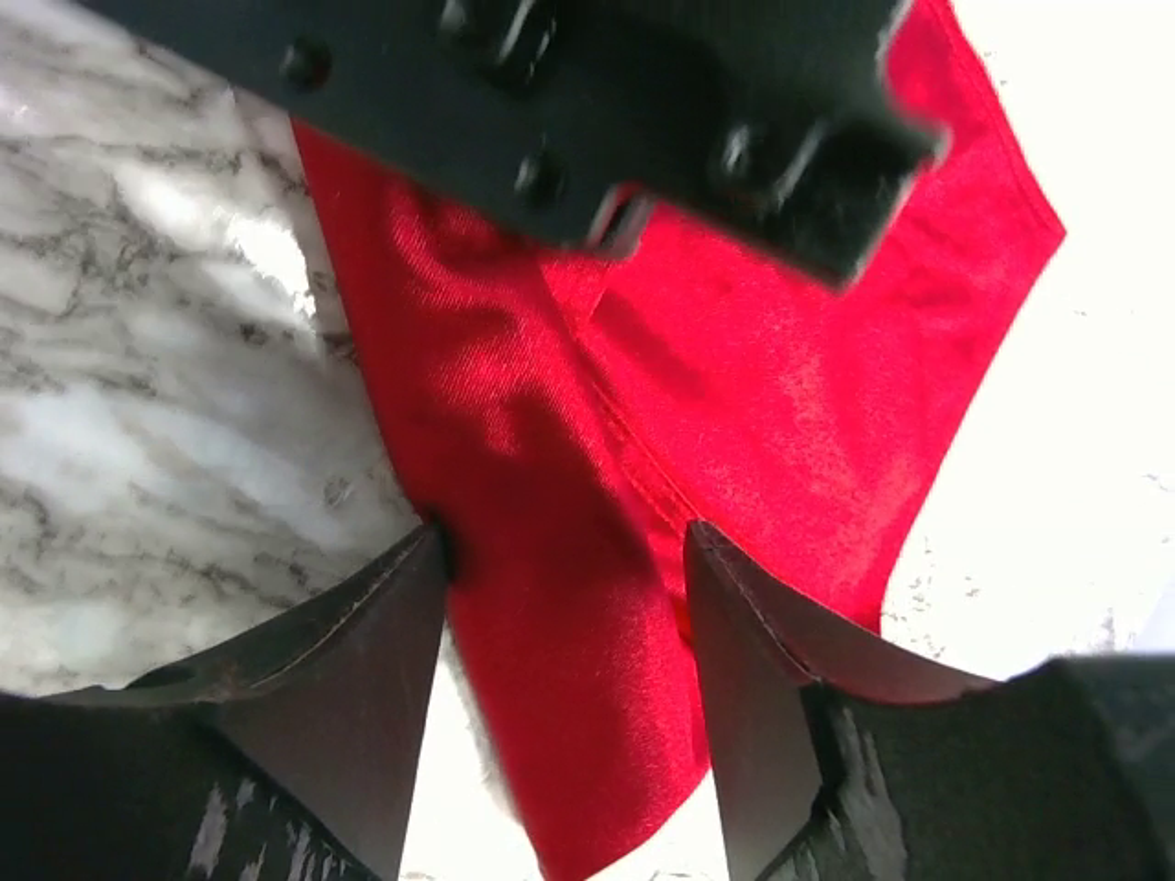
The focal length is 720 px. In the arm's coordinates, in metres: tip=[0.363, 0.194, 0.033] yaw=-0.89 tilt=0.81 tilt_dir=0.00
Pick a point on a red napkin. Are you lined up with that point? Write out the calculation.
Red napkin: pixel (577, 404)
Spot straight below the gripper: (562, 539)
Gap right in the image ≈ 0.003 m
Gap up in the image ≈ 0.028 m
Image right, in the arm's axes = (cos(yaw), sin(yaw)) = (cos(-0.89), sin(-0.89)) = (0.629, -0.777)
Image up, in the arm's axes = (-sin(yaw), cos(yaw)) = (0.777, 0.629)
Move = gap right × image right + gap up × image up = 0.003 × (0.629, -0.777) + 0.028 × (0.777, 0.629) = (0.024, 0.015) m
Goal = tip + move = (0.363, 0.194) + (0.024, 0.015) = (0.387, 0.209) m
Distance to move = √(0.024² + 0.015²) = 0.028 m
Lined up (within 0.02 m)? 0.028 ≥ 0.02, so no
